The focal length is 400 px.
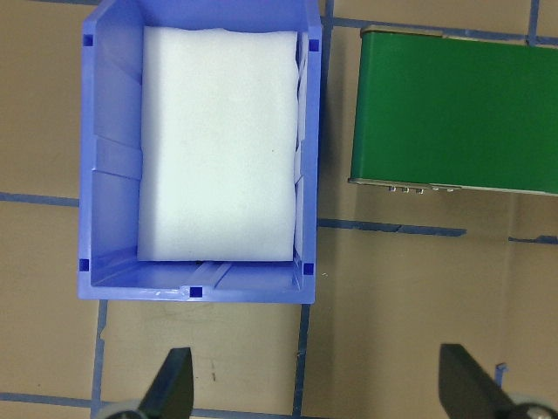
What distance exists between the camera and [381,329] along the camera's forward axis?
0.483 metres

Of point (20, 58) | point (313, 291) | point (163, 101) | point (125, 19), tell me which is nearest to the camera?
point (313, 291)

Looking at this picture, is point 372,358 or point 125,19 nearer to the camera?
point 125,19

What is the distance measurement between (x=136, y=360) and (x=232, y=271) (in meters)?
0.187

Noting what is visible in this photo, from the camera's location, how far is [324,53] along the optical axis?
18.85 inches

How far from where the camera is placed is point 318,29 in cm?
33.9

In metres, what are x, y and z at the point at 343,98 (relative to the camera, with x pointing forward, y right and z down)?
(0.479, 0.073, -0.133)

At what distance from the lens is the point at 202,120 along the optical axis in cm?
44.2

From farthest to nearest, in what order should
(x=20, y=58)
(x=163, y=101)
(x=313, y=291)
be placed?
(x=20, y=58)
(x=163, y=101)
(x=313, y=291)

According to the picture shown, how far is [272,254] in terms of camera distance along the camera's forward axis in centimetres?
44.1

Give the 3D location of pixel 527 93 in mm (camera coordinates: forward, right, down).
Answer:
(408, 249, -118)

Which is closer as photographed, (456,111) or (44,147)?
(456,111)

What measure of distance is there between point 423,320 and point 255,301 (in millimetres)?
244

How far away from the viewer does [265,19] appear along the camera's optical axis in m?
0.436

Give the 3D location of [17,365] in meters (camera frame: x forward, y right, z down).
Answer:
(0.485, -0.320, 0.188)

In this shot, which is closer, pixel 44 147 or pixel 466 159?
pixel 466 159

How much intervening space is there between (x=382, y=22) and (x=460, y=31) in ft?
0.308

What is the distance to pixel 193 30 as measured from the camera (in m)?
0.449

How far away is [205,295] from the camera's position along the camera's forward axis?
1.115ft

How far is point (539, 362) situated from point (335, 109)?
39.0 cm

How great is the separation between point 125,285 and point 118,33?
0.238 metres

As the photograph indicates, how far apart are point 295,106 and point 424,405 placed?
0.384 metres

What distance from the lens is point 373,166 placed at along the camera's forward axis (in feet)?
1.341
